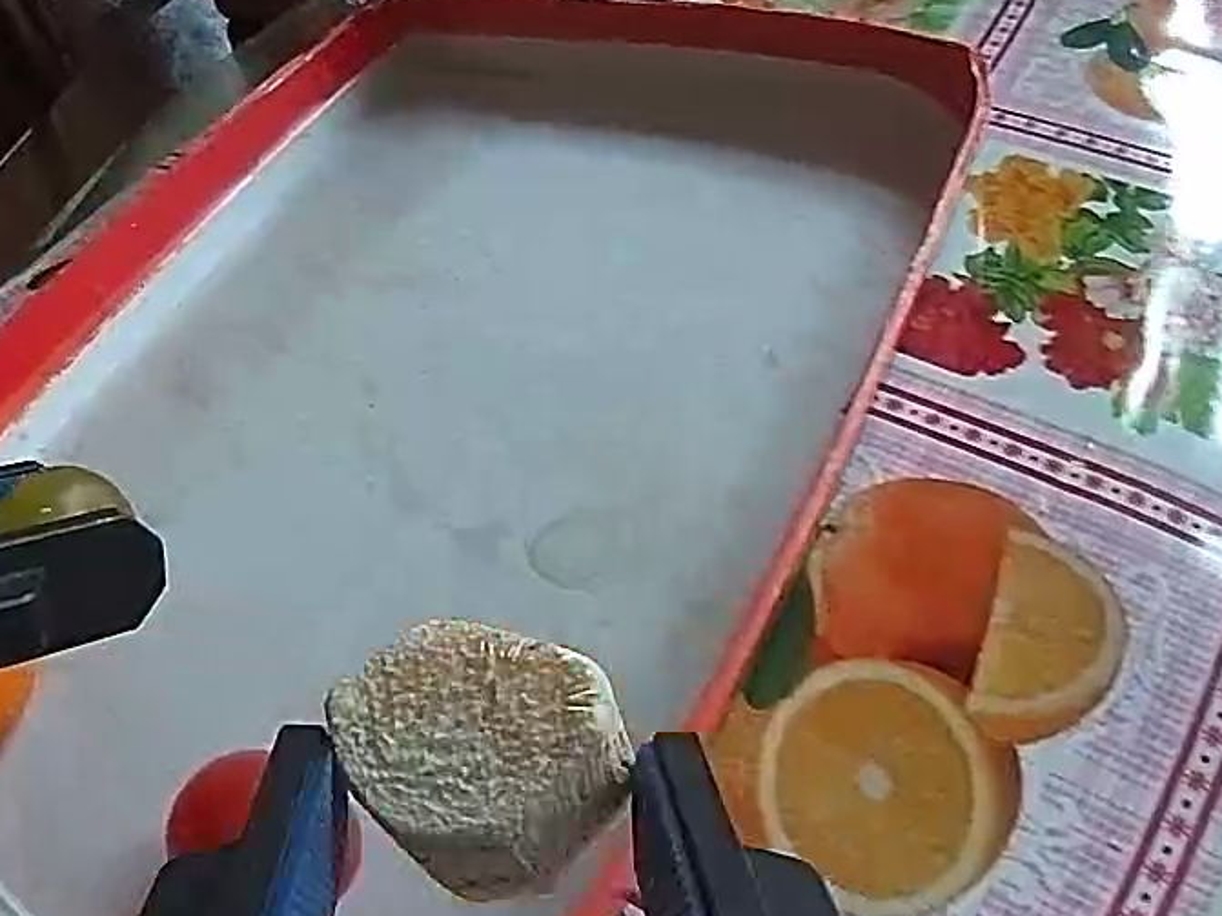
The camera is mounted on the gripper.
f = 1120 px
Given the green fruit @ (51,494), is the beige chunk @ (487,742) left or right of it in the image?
right

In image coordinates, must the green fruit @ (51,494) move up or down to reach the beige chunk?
down

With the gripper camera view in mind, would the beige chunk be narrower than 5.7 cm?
yes

